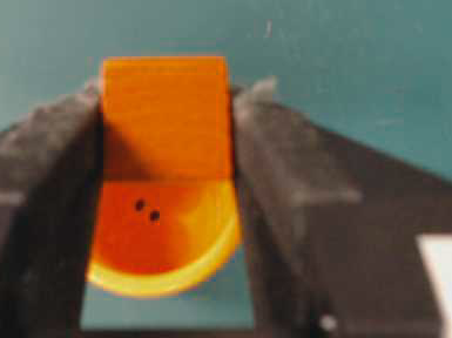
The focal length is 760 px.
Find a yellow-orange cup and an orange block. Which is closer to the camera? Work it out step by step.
Yellow-orange cup: pixel (161, 241), depth ≈ 22.9 cm
Orange block: pixel (163, 119), depth ≈ 13.9 cm
Comparison: 13.9 < 22.9
Closer: orange block
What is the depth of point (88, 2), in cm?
27.6
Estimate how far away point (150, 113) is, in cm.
13.9
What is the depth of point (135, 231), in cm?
23.3
